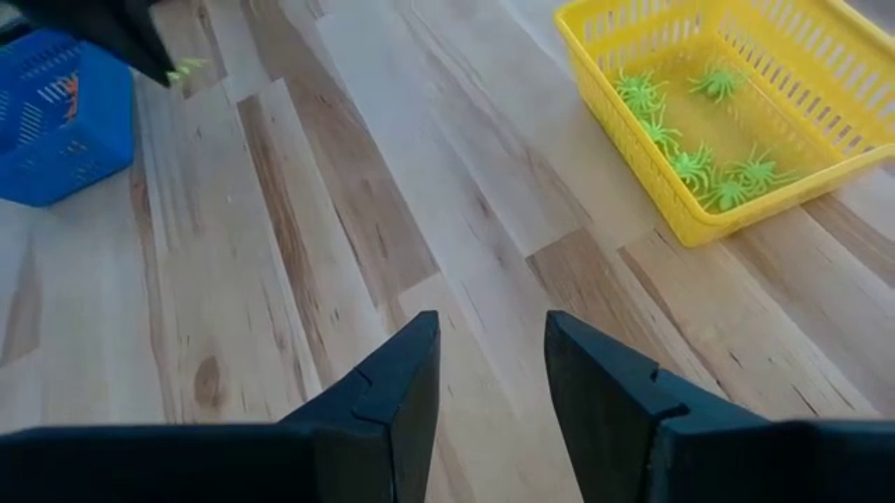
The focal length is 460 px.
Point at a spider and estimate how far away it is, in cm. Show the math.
Pixel: (691, 166)
Endpoints: (690, 154), (702, 189)
Apparent span = √((702 − 690)² + (189 − 154)²) = 37 px
Real span ≈ 2.1 cm
Depth = focal length × real span / apparent span = 460 × 2.1 / 37 = 26.1 cm
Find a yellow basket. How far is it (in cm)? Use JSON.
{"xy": [813, 105], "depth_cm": 23.4}
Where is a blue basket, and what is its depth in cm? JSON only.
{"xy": [66, 148], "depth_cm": 32.9}
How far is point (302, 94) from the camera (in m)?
0.36
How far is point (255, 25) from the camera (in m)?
0.42
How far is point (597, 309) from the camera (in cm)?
23.2
